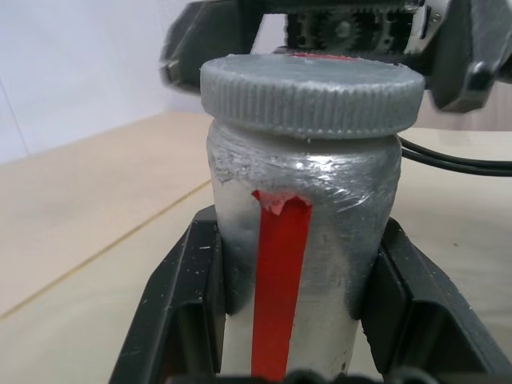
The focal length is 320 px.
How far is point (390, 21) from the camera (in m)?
0.11
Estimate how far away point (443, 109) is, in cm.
7.4
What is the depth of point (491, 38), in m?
0.07
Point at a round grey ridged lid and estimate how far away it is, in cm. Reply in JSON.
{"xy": [315, 98], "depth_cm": 5.2}
